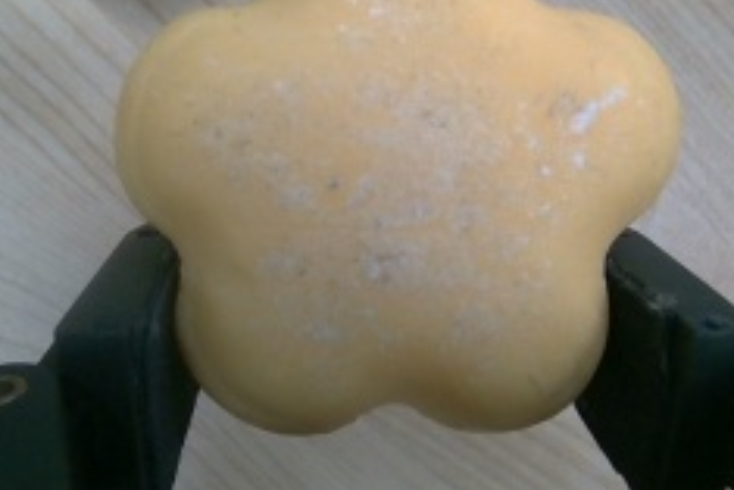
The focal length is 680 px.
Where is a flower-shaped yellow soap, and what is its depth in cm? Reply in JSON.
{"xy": [398, 132], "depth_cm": 6.9}
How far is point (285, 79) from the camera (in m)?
0.068
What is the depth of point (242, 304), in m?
0.073
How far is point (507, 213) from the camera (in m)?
0.071
